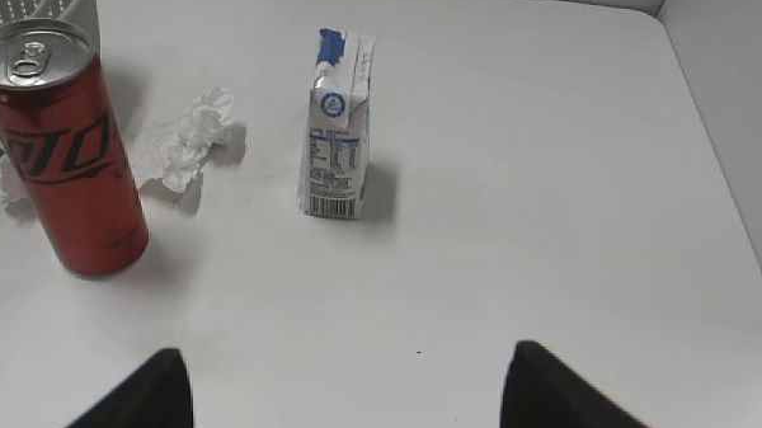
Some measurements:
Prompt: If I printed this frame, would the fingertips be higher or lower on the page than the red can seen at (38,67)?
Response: Lower.

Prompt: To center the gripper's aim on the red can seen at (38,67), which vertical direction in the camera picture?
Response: up

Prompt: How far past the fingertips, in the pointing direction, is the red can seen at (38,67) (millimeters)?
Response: 192

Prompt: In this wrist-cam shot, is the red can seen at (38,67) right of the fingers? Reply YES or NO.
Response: NO.

